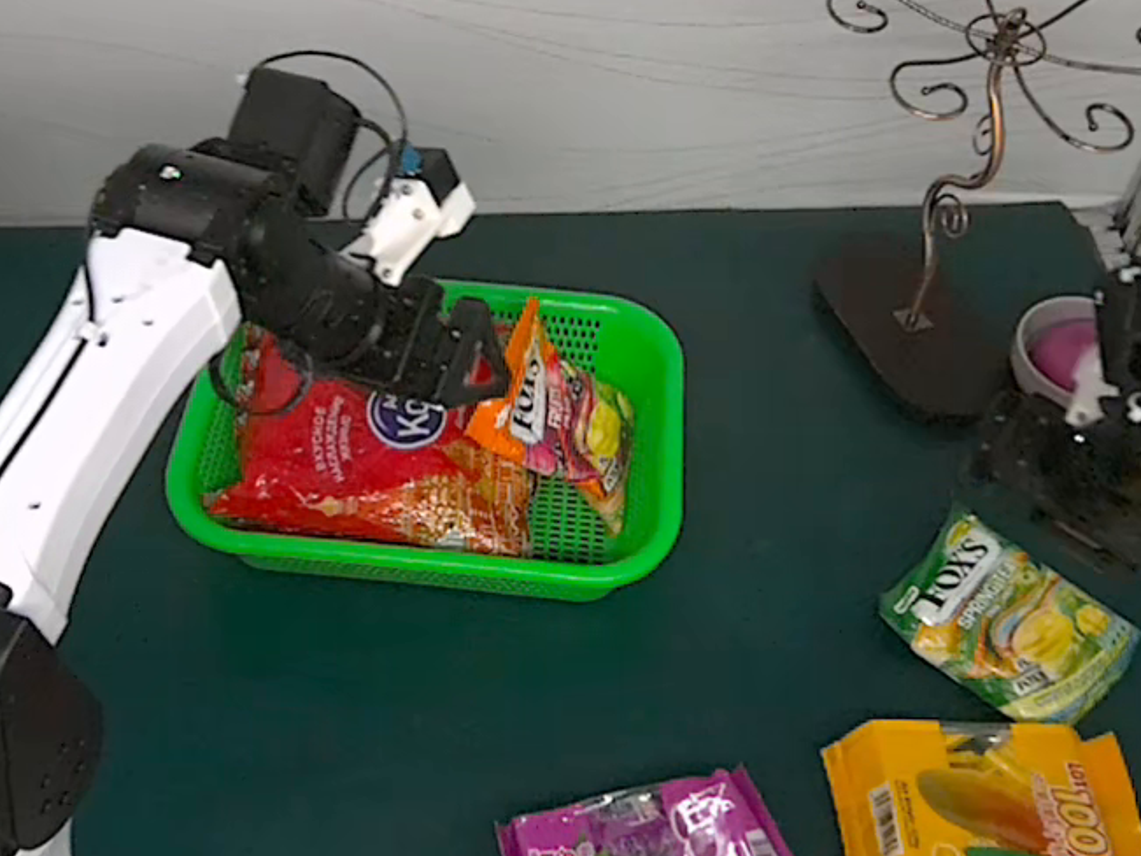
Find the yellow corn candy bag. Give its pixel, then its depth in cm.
(966, 837), 81.0 cm
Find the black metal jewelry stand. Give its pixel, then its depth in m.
(898, 304), 1.133 m
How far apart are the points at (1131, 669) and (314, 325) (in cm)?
66.3
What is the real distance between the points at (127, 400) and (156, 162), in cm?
12.7
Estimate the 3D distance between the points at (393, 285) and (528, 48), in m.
0.470
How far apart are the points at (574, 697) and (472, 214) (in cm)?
36.3
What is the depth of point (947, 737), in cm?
84.6
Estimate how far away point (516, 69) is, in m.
1.140
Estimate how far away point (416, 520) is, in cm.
94.1
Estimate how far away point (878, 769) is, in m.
0.833
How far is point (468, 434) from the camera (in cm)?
95.3
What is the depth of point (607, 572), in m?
0.890
